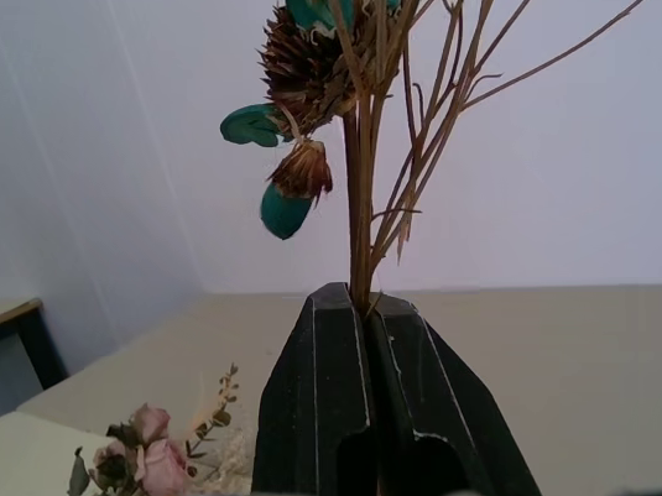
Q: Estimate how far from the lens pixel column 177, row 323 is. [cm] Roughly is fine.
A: 90 centimeters.
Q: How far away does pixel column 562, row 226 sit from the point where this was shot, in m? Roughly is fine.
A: 0.61 meters.
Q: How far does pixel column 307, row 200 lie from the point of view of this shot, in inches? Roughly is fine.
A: 4 inches.
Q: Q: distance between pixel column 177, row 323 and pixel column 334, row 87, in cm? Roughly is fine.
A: 87 centimeters.
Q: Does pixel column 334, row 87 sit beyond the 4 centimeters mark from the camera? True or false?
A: True.
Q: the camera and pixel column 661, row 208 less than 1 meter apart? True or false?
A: True.
